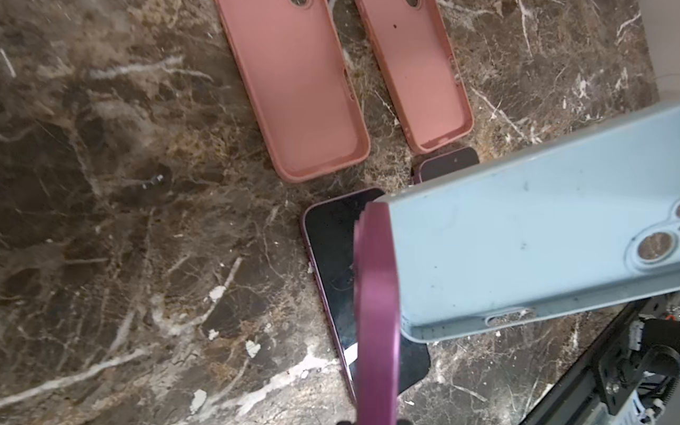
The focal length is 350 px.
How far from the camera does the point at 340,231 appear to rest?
0.824 ft

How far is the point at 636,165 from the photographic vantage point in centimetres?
12.3

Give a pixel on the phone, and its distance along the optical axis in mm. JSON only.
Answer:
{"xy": [334, 251], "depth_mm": 248}

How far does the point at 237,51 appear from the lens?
0.23 metres

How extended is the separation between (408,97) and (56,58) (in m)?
0.22

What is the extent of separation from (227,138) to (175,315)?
4.11 inches

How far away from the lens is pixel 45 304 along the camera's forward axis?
18.7cm

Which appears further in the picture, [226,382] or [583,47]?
[583,47]

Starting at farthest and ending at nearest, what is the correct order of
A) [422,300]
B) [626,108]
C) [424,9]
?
1. [626,108]
2. [424,9]
3. [422,300]

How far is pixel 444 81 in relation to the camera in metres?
0.32

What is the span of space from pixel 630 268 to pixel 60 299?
0.27 meters

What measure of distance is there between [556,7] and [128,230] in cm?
48.2

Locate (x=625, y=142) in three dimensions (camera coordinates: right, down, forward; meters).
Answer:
(0.103, -0.024, 0.120)

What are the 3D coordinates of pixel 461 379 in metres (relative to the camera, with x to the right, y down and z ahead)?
(0.106, 0.136, 0.290)

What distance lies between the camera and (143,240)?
0.680ft

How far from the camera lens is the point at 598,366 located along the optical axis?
1.186 ft

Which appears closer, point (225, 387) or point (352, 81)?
point (225, 387)

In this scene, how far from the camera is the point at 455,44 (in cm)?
33.0
